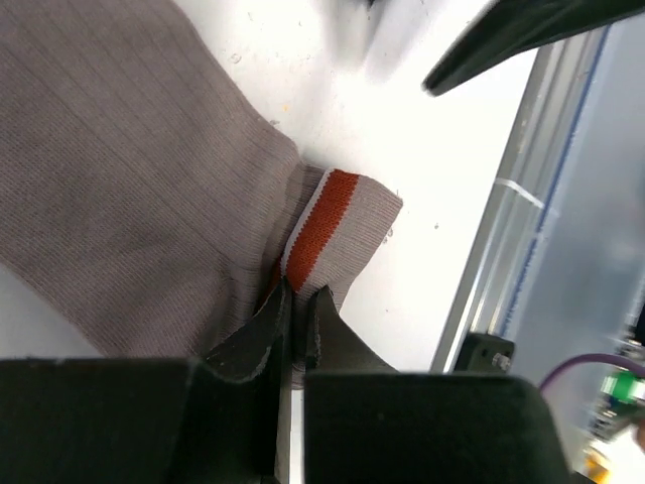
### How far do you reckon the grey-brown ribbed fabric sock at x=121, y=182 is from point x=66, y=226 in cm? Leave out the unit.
1.9

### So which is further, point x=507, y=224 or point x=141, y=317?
point x=507, y=224

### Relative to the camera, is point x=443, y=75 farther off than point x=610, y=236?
No.

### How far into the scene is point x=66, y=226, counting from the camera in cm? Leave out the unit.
10.5

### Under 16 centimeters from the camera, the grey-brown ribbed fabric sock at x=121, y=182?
Yes.

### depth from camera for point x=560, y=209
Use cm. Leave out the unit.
32.4

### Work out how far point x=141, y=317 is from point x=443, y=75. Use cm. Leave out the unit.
12.1

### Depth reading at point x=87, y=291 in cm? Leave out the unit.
11.0

